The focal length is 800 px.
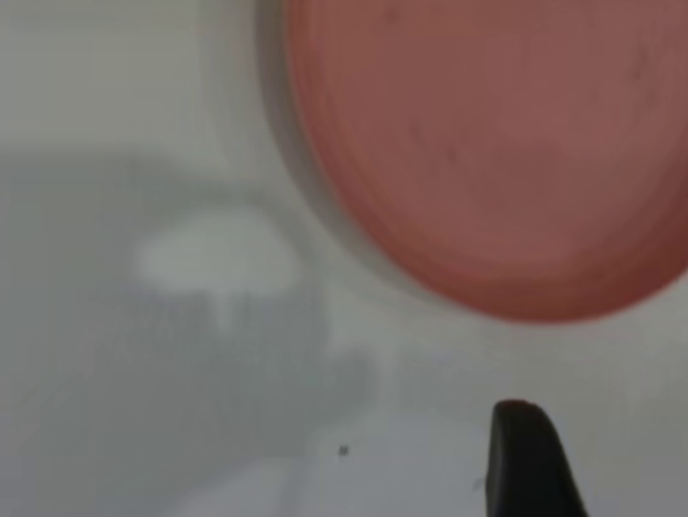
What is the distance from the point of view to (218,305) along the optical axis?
275 mm

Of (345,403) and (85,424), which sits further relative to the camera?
(345,403)

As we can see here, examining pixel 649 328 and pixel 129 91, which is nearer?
pixel 129 91

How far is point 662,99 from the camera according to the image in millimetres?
330

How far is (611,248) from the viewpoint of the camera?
0.32 metres

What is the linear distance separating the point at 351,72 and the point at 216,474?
0.486 feet

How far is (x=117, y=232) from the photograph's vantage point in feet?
0.87

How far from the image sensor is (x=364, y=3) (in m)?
0.29

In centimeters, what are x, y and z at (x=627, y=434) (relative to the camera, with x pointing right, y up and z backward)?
(11.6, -7.2, -32.8)

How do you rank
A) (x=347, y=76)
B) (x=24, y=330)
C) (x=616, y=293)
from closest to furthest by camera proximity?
(x=24, y=330), (x=347, y=76), (x=616, y=293)

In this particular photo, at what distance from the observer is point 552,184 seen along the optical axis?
314 mm

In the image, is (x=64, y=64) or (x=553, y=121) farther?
(x=553, y=121)

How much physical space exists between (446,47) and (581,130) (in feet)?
0.21

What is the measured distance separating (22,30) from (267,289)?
0.11m

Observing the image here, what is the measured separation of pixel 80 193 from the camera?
0.856ft

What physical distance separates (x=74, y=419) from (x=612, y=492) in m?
0.21

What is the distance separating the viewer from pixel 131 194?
266 mm

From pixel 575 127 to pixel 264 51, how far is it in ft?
0.41

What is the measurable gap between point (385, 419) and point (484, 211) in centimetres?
8.7

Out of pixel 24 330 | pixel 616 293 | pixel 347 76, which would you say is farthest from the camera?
pixel 616 293

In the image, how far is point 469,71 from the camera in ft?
0.99

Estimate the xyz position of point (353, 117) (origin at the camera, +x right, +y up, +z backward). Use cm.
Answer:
(0.3, 5.0, -28.8)

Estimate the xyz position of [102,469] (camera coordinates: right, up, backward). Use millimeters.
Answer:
(-79, -69, -263)
